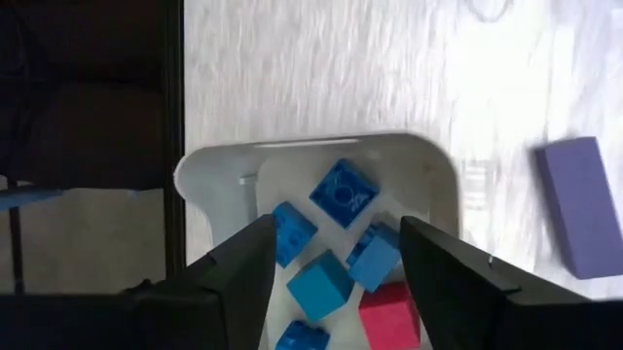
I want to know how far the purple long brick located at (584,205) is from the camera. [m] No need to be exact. Depth: 0.17 m.
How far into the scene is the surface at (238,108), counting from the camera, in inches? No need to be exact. I'd estimate 9 in.
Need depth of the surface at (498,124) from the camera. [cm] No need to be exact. It's roughly 19 cm from the lens.
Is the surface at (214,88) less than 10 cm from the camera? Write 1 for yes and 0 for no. 0
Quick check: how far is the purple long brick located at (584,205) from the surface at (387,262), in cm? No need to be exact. That's roughly 11 cm.
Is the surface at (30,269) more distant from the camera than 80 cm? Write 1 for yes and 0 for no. 1
